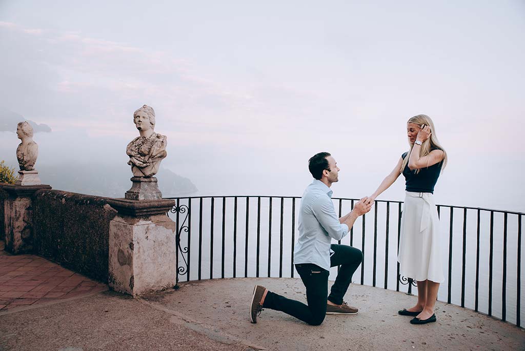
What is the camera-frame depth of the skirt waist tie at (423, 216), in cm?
326.4
